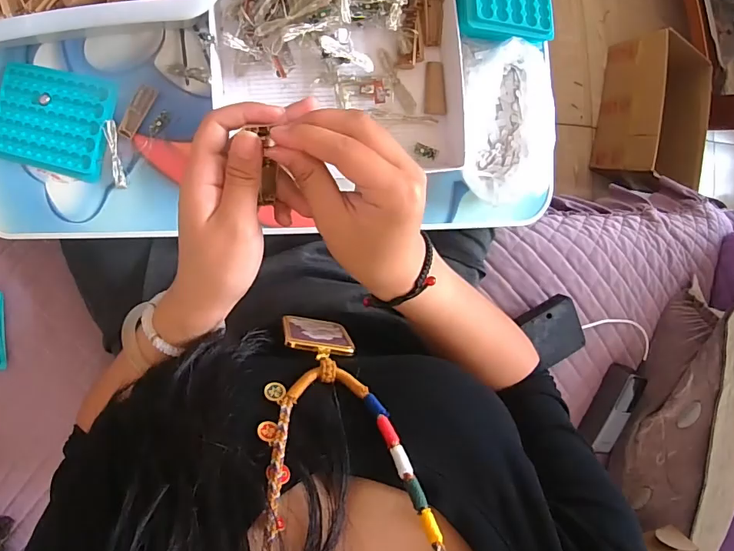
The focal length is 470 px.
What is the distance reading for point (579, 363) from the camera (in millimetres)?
629

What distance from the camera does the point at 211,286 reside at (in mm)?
239

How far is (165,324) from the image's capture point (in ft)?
0.865

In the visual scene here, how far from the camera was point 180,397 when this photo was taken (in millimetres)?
229

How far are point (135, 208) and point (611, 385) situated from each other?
66.9 cm

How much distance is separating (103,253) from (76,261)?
0.051 m

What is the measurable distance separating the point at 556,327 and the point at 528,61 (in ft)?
1.034

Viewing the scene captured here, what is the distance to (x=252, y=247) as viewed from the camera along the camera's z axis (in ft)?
0.792

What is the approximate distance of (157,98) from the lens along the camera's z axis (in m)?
0.361

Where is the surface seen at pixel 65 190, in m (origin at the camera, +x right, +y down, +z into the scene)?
(-0.274, -0.073, 0.364)

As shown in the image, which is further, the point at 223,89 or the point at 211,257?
the point at 223,89

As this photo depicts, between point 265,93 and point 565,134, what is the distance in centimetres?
93.0

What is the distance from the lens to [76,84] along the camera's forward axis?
0.336 meters

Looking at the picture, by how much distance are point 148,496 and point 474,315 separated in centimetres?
23.2

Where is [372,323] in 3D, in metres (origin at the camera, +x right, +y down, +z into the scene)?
(0.005, 0.039, 0.380)

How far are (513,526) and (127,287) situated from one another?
388 mm

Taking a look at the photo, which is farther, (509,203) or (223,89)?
(509,203)

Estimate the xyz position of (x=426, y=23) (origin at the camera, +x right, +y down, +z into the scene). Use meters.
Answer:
(0.061, -0.228, 0.390)

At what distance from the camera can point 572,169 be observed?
3.609 ft

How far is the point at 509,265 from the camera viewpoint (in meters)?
0.600
